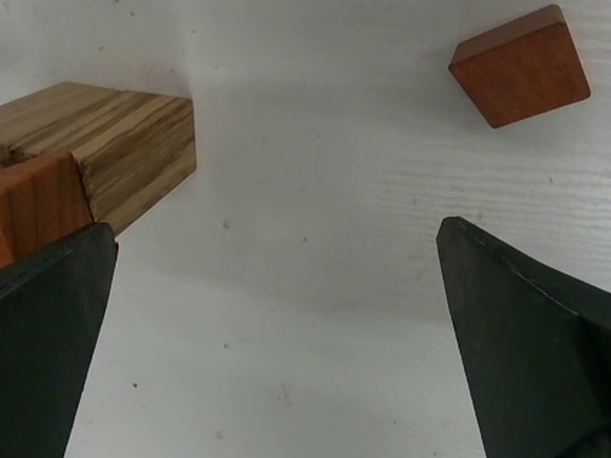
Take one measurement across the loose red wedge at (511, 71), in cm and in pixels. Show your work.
Actual span: about 2.9 cm
Edge pixels: (464, 89), (575, 49)
Apparent span = sqrt((575 - 464)^2 + (89 - 49)^2) = 118 px
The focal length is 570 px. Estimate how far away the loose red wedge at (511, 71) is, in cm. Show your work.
Distance from the camera = focal length * actual span / apparent span = 570 * 2.9 / 118 = 14.0 cm
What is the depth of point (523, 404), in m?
0.095
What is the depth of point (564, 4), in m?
0.154
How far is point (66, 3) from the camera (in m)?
0.209
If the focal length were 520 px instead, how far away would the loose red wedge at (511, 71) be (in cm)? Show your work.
Distance from the camera = focal length * actual span / apparent span = 520 * 2.9 / 118 = 12.8 cm
